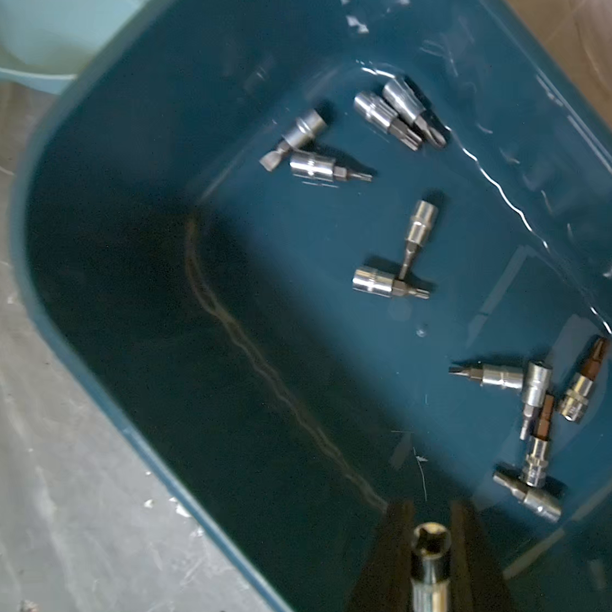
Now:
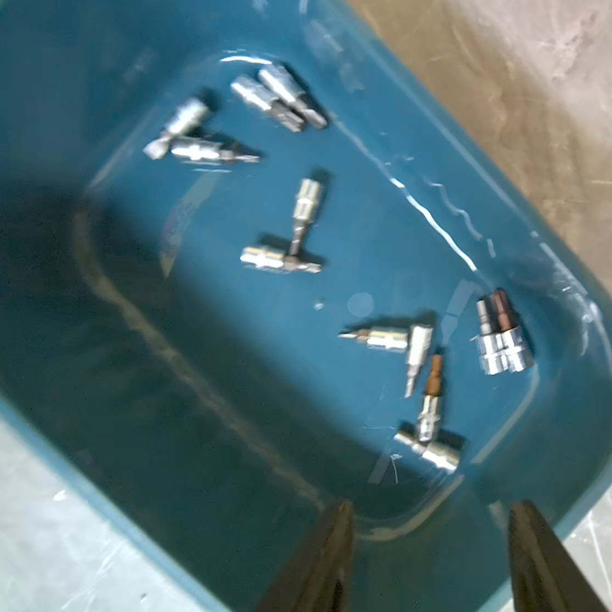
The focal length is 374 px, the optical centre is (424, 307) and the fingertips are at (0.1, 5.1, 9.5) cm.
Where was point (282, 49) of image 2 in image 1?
[407, 62]
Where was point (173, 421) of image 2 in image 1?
[269, 440]
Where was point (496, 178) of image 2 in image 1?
out of view
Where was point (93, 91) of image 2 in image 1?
[215, 99]
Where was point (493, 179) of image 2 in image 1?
out of view
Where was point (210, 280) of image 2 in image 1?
[314, 300]
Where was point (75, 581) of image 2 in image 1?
[157, 590]
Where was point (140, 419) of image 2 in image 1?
[236, 435]
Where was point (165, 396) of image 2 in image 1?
[263, 415]
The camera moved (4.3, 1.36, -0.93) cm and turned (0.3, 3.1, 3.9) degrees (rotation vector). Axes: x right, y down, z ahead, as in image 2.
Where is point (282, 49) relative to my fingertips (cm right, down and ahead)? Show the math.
Match in image 1: (407, 62)
Lens distortion: small
With the camera's turn undone = (407, 62) rotated by (-0.3, -3.1, -3.9) degrees = (370, 66)
Parallax in x = 370 - 282 = 88 px
Pixels from centre = 370 - 424 = -54 px
Depth = (focal length * move right - pixels from centre * move ahead) / parallax = (374 * 4.3 - (-54) * (-0.93)) / 88 = (1608.2 - 50.22) / 88 = 1557.98 / 88 = 17.7 cm
Right of the camera: about -6.8 cm
Down from the camera: about -11.4 cm
Offset = (right, down, depth) - fingertips = (-6.8, -11.4, 17.7) - (0.1, 5.1, 9.5) = (-6.9, -16.5, 8.2) cm
Between the fingers? no
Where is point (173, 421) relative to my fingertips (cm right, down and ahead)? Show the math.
Match in image 1: (269, 440)
Lens distortion: small
With the camera's turn undone = (269, 440) rotated by (-0.3, -3.1, -3.9) degrees = (254, 457)
Parallax in x = 254 - 173 = 81 px
Pixels from centre = 254 - 424 = -170 px
Depth = (focal length * move right - pixels from centre * move ahead) / parallax = (374 * 4.3 - (-170) * (-0.93)) / 81 = (1608.2 - 158.1) / 81 = 1450.1 / 81 = 17.9 cm
Right of the camera: about -12.1 cm
Down from the camera: about 5.1 cm
Offset = (right, down, depth) - fingertips = (-12.1, 5.1, 17.9) - (0.1, 5.1, 9.5) = (-12.2, 0.0, 8.4) cm
Between the fingers? no
